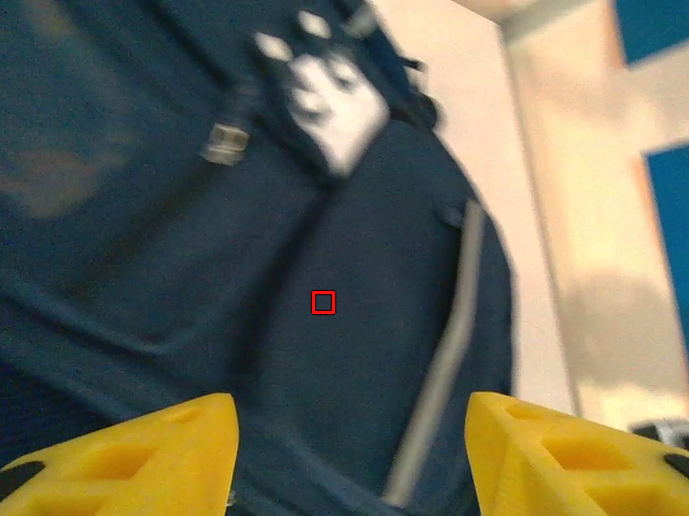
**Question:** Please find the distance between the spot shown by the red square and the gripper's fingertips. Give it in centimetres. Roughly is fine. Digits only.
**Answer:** 12

